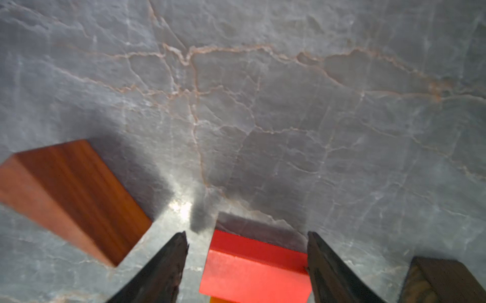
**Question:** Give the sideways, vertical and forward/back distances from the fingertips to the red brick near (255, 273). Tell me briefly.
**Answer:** Move the gripper 0.6 cm right, 0.9 cm down and 0.9 cm back.

